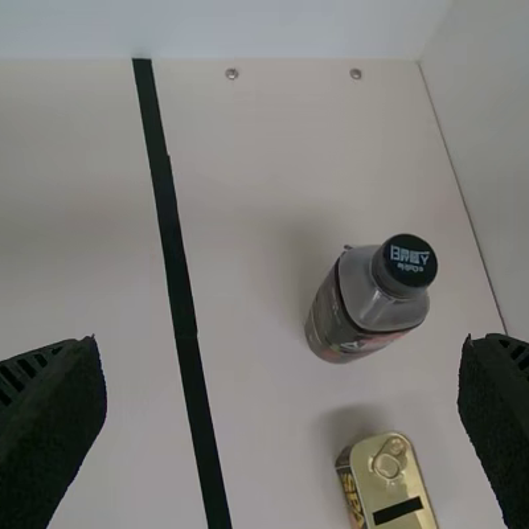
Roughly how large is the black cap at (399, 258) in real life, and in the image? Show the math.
Actual size ≈ 3.8 cm
Edges: (384, 243), (426, 285)
Apparent size = sqrt((426 - 384)^2 + (285 - 243)^2) = 59 px
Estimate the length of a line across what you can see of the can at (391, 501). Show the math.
Actual size ≈ 6.4 cm
Edges: (349, 515), (426, 490)
Apparent size = sqrt((426 - 349)^2 + (515 - 490)^2) = 81 px
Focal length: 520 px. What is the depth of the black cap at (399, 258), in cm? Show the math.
Distance = focal length * actual size / apparent size = 520 * 3.8 / 59 = 33.5 cm
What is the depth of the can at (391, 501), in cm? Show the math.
Distance = focal length * actual size / apparent size = 520 * 6.4 / 81 = 41.1 cm
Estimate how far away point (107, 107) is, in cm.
49.3
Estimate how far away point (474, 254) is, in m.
0.547
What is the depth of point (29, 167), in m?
0.456
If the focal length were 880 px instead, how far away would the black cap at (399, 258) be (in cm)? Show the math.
Distance = focal length * actual size / apparent size = 880 * 3.8 / 59 = 56.7 cm
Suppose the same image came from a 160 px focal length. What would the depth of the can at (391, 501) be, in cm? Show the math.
Distance = focal length * actual size / apparent size = 160 * 6.4 / 81 = 12.6 cm
